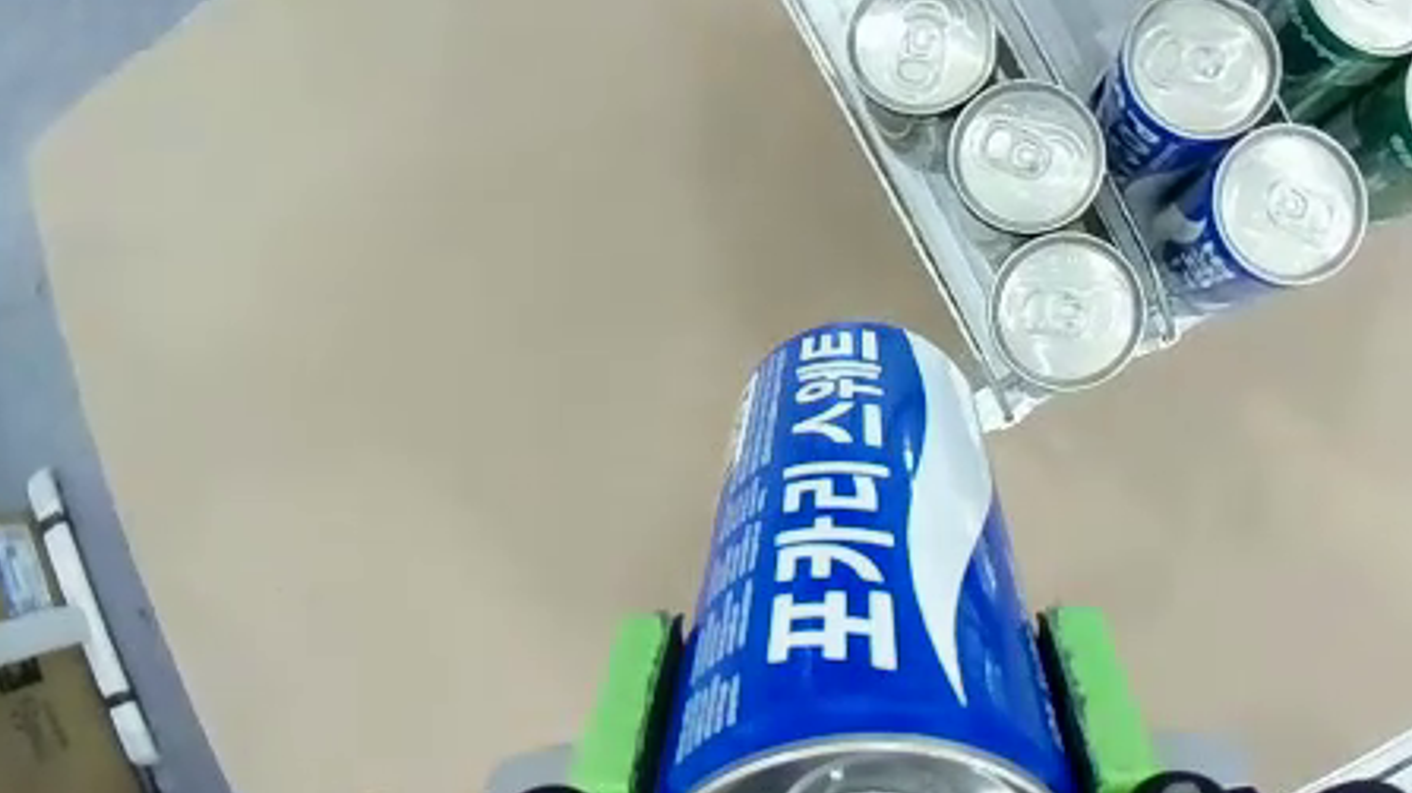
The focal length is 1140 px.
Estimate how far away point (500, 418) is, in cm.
51.2
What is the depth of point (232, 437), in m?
0.524
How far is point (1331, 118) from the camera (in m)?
0.426
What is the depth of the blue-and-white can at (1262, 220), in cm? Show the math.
Actual size ≈ 4.7 cm
Edge pixels: (1228, 153), (1295, 286)
Size in pixels = sqrt((1295 - 1228)^2 + (286 - 153)^2) = 149 px
Depth = focal length * actual size / size in pixels = 1140 * 4.7 / 149 = 36.0 cm
